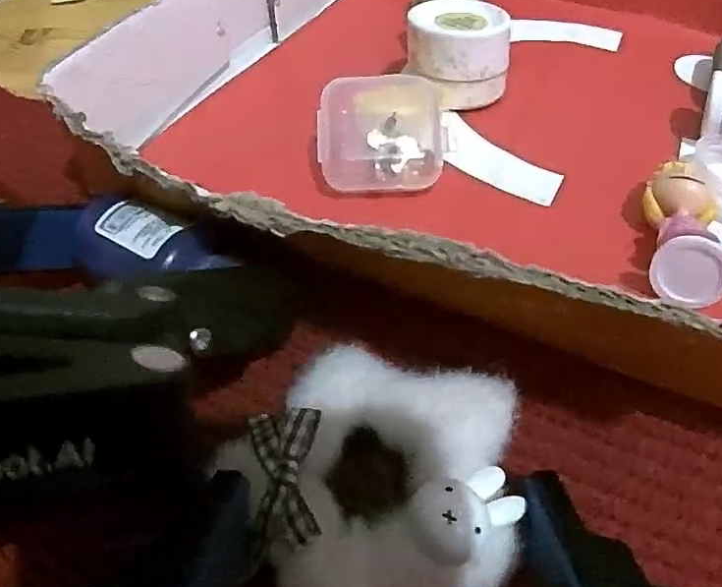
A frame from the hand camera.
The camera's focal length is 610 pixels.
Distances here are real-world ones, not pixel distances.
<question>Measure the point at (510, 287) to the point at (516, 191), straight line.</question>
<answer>7.9 cm</answer>
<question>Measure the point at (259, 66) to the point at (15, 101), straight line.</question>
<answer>13.4 cm</answer>
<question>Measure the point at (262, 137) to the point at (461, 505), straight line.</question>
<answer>14.3 cm</answer>
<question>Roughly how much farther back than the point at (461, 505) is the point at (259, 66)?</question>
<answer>13.8 cm</answer>
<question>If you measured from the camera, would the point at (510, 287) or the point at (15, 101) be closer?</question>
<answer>the point at (510, 287)</answer>
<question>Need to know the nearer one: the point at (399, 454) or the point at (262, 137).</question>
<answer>the point at (399, 454)</answer>
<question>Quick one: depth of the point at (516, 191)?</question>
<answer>17.2 cm</answer>
